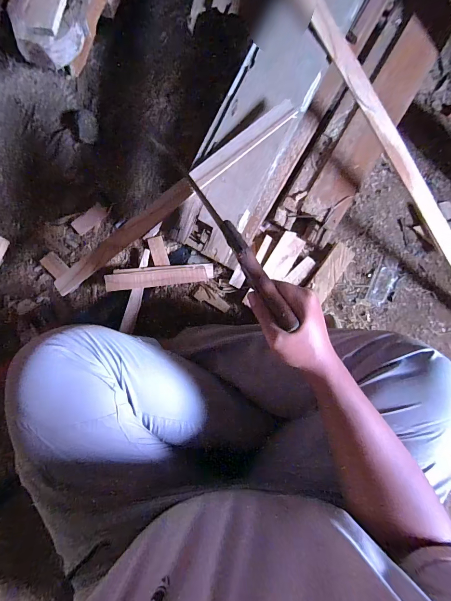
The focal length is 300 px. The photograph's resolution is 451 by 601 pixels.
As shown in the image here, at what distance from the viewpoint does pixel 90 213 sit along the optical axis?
0.664 meters

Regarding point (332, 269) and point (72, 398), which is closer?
point (72, 398)

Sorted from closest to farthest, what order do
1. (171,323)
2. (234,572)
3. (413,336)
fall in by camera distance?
(234,572), (171,323), (413,336)

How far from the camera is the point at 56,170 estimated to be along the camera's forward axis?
2.146ft

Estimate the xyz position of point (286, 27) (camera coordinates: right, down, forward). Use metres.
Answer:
(0.102, -0.460, 0.514)

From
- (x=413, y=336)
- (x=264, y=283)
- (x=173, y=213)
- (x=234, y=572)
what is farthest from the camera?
(x=413, y=336)

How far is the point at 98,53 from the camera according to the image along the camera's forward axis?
70.7 centimetres

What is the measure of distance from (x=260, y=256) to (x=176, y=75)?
0.472 metres

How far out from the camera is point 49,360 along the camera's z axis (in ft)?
1.212

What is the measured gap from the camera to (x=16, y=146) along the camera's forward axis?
0.654 meters

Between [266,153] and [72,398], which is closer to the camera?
[72,398]

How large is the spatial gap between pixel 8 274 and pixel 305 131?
687mm

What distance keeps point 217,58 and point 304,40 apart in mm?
165

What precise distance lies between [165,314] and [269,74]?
486mm

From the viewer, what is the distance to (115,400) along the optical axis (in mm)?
394

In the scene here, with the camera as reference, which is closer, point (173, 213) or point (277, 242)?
point (173, 213)

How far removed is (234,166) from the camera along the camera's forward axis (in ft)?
1.777

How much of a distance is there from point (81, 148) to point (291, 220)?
1.639 feet

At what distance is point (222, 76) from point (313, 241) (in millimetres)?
383

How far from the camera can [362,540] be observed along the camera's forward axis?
12.19 inches

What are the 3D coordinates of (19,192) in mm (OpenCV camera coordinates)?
(-458, -240, 648)

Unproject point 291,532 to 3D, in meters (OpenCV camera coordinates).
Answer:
(0.066, 0.232, 0.308)

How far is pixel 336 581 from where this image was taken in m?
0.247
